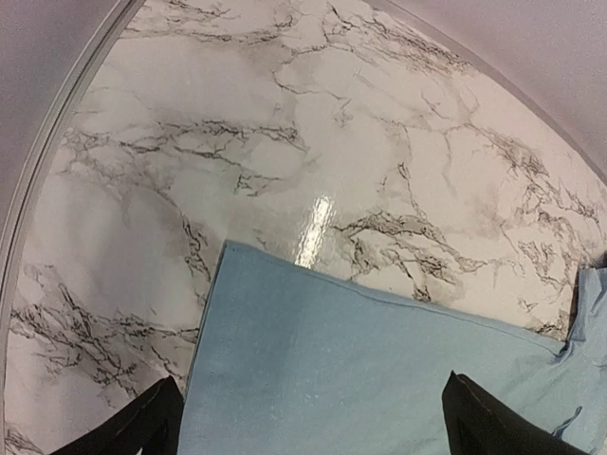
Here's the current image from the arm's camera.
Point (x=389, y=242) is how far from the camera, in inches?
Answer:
9.1 inches
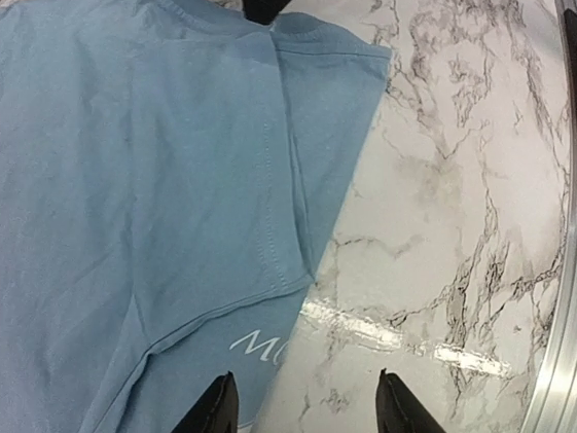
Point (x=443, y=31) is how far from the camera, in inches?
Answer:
10.0 inches
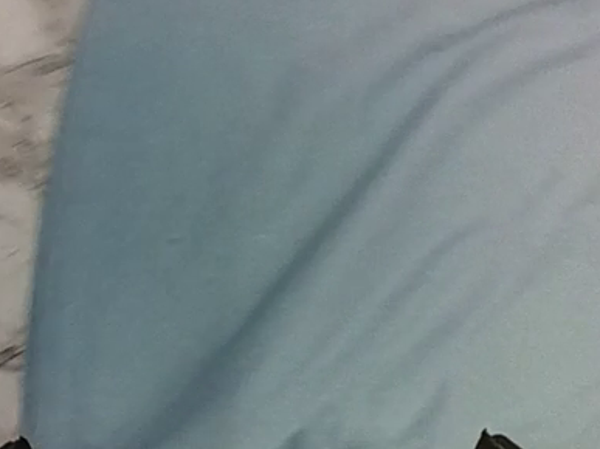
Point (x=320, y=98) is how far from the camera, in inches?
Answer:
11.3 inches
